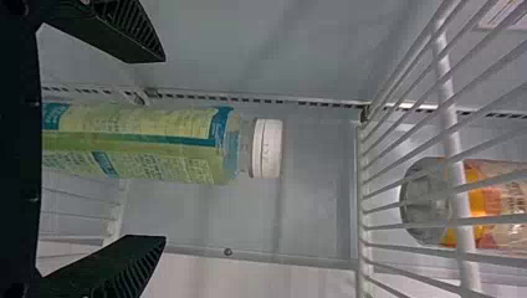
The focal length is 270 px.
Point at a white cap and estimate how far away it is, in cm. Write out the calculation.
Pixel: (267, 149)
Edge pixels: (266, 119), (266, 176)
Apparent size = 176 − 119 = 57 px
Physical size ≈ 3.6 cm
Distance = focal length × physical size / apparent size = 270 × 3.6 / 57 = 17.1 cm
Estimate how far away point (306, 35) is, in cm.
22.8
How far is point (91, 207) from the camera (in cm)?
30.0
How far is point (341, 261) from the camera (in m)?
0.317
